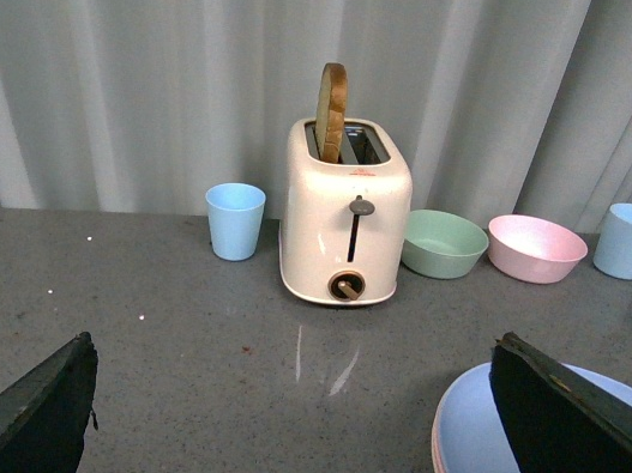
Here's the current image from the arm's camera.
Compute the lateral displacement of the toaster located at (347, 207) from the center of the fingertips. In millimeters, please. Right 91 mm.
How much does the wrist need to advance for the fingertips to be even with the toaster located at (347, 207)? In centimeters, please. ~36.5 cm.
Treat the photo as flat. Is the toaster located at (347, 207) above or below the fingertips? Above.
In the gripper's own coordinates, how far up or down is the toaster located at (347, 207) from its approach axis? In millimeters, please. Down 136 mm.
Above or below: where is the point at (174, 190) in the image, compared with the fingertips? Above.
